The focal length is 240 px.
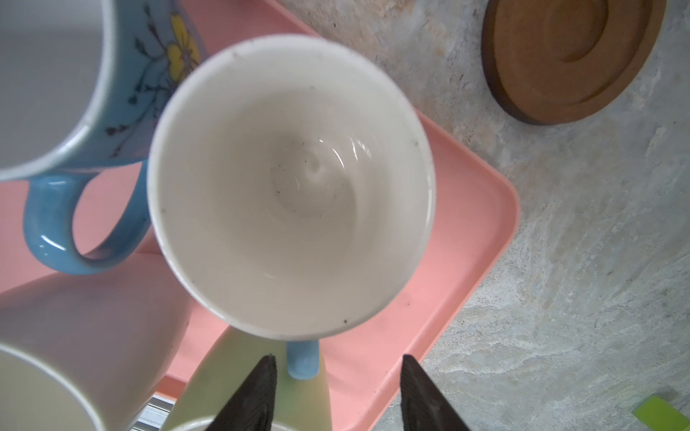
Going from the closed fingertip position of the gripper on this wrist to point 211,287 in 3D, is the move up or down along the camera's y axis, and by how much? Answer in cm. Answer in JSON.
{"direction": "up", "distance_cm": 3.3}

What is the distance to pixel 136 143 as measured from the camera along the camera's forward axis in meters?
0.08

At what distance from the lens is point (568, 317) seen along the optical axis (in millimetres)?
222

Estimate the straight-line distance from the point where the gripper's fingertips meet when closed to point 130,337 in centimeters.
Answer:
9.5

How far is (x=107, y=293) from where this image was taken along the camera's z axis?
118 millimetres

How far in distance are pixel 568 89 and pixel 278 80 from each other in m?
0.20

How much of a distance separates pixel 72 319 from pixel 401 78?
0.21 metres

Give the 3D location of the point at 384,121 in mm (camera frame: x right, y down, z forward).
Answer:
(16, -32, 76)

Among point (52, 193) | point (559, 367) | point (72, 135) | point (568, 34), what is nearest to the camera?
point (72, 135)

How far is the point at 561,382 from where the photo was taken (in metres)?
0.24

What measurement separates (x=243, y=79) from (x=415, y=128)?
0.05m

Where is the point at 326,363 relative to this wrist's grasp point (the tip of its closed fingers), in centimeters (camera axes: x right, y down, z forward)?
(-0.4, 5.8, 12.0)

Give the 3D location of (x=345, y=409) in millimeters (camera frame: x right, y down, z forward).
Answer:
(13, 157, 229)

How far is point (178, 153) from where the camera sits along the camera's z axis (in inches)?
2.79

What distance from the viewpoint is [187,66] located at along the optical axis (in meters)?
0.09

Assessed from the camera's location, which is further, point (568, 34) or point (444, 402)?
point (568, 34)

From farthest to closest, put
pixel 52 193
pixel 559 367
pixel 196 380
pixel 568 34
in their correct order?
pixel 559 367
pixel 568 34
pixel 196 380
pixel 52 193

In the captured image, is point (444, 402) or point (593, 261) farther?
point (593, 261)

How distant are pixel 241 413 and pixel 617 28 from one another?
275 mm

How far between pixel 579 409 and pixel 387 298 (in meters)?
0.34

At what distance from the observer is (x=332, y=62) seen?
0.205 ft

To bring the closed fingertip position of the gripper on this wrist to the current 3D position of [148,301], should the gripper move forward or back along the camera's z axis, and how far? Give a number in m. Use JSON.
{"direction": "forward", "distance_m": 0.039}

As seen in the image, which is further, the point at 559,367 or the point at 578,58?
the point at 559,367

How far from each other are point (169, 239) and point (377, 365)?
0.20 meters

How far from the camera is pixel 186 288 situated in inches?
2.94

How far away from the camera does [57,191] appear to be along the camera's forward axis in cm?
8.2

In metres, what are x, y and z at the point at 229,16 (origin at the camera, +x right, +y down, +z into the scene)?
(-0.060, -0.117, 0.141)
